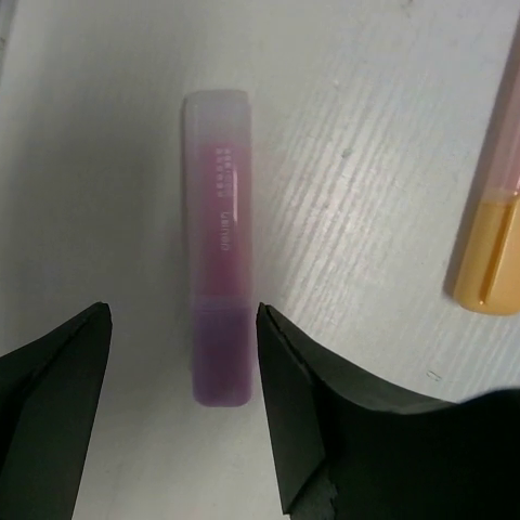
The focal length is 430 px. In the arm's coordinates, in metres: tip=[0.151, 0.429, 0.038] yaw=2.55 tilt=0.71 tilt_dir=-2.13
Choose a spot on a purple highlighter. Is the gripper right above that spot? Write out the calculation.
Purple highlighter: pixel (216, 114)
Going straight down, the gripper lands at: (185, 302)
Error right in the image ≈ 0.010 m
Error up in the image ≈ 0.069 m
Image right, in the arm's axes = (cos(yaw), sin(yaw)) = (cos(2.55), sin(2.55)) = (-0.830, 0.558)
Image up, in the arm's axes = (-sin(yaw), cos(yaw)) = (-0.558, -0.830)
Move = error right × image right + error up × image up = 0.010 × (-0.830, 0.558) + 0.069 × (-0.558, -0.830) = (-0.047, -0.052) m
Goal = tip + move = (0.151, 0.429) + (-0.047, -0.052) = (0.104, 0.377) m
Length of the move = √((-0.047)² + (-0.052)²) = 0.070 m
Lined up (within 0.02 m)? 0.070 ≥ 0.02, so no
